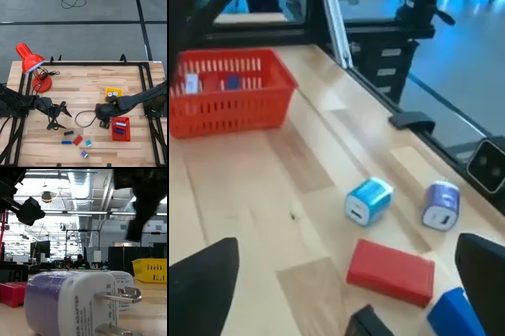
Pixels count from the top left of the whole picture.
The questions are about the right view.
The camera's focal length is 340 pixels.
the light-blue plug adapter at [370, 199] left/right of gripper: Right
